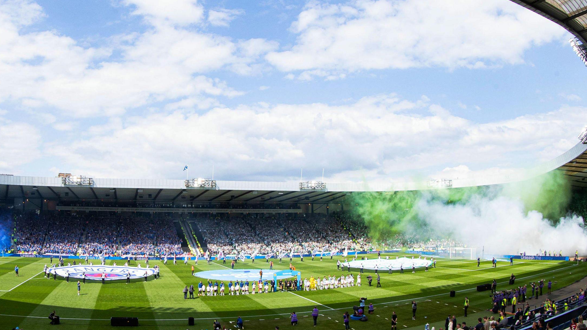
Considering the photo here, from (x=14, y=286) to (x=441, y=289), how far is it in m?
32.7

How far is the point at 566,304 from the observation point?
1042 inches

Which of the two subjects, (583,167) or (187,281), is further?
(583,167)

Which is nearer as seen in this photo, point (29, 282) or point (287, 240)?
point (29, 282)

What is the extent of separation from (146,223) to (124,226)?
3.49 meters

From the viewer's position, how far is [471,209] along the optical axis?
81.0 meters

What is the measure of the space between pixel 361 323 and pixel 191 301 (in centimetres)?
1159

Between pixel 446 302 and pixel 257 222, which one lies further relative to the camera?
pixel 257 222

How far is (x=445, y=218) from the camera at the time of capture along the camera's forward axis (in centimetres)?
8197

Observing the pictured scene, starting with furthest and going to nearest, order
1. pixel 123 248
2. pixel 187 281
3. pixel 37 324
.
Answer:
pixel 123 248 → pixel 187 281 → pixel 37 324

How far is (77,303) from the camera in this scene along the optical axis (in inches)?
1202

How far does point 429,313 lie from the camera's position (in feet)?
102

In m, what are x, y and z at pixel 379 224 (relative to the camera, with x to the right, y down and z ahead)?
(13.16, 9.63, 82.78)

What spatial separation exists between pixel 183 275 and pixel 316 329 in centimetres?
2188

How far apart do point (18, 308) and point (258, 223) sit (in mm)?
51910

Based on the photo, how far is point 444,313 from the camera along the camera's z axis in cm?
3121

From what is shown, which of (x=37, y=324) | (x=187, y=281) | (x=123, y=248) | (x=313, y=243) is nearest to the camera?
(x=37, y=324)

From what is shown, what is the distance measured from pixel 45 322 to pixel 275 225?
180 ft

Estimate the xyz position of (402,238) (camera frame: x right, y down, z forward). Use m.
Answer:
(16.08, 11.30, 79.91)

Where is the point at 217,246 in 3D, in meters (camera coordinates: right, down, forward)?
(-10.89, 11.46, 68.62)

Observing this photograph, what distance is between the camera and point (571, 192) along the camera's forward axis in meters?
81.2

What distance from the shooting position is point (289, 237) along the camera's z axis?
2983 inches

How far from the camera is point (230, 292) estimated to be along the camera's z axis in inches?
1442
